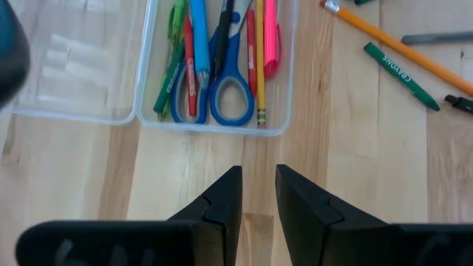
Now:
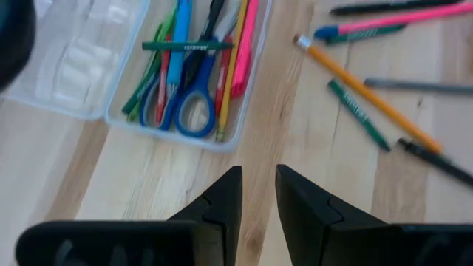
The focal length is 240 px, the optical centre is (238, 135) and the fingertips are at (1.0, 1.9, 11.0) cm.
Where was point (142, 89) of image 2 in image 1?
[170, 82]
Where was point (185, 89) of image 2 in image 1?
[216, 74]
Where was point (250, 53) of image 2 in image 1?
[277, 25]
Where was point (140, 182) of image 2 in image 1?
[185, 177]
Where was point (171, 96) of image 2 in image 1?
[204, 85]
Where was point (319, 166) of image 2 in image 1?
[368, 137]
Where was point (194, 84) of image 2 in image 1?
[225, 68]
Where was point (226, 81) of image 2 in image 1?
[257, 60]
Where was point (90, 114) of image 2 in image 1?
[115, 118]
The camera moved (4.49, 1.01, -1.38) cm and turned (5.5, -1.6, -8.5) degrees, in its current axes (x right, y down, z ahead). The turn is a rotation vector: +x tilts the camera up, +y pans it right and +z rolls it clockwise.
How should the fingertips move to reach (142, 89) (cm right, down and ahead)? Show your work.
In image 1: (170, 82)
Lens distortion: small
Corrected for the turn = (170, 82) rotated by (-5.5, 1.6, 8.5) degrees = (185, 97)
Parallax in x = 185 - 142 = 43 px
Pixels from centre = 185 - 238 = -53 px
Depth = (focal length * move right - pixels from centre * move ahead) / parallax = (240 * 4.49 - (-53) * (-1.38)) / 43 = (1077.6 - 73.14) / 43 = 1004.46 / 43 = 23.4 cm
Right of the camera = (x - centre x) * depth / focal length = (142 - 238) * 23.4 / 240 = -9.4 cm
Down from the camera = (y - centre y) * depth / focal length = (89 - 135) * 23.4 / 240 = -4.5 cm
Offset = (right, down, depth) - fingertips = (-9.4, -4.5, 23.4) - (1.0, 1.9, 11.0) = (-10.4, -6.4, 12.4) cm
Between the fingers? no
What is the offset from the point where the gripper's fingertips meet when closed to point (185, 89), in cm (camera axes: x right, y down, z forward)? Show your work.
In image 1: (216, 74)
Lens distortion: small
Corrected for the turn = (216, 74) rotated by (-5.5, 1.6, 8.5) degrees = (230, 96)
Parallax in x = 230 - 185 = 45 px
Pixels from centre = 230 - 238 = -8 px
Depth = (focal length * move right - pixels from centre * move ahead) / parallax = (240 * 4.49 - (-8) * (-1.38)) / 45 = (1077.6 - 11.04) / 45 = 1066.56 / 45 = 23.7 cm
Right of the camera = (x - centre x) * depth / focal length = (185 - 238) * 23.7 / 240 = -5.2 cm
Down from the camera = (y - centre y) * depth / focal length = (89 - 135) * 23.7 / 240 = -4.5 cm
Offset = (right, down, depth) - fingertips = (-5.2, -4.5, 23.7) - (1.0, 1.9, 11.0) = (-6.2, -6.4, 12.7) cm
Between the fingers? no
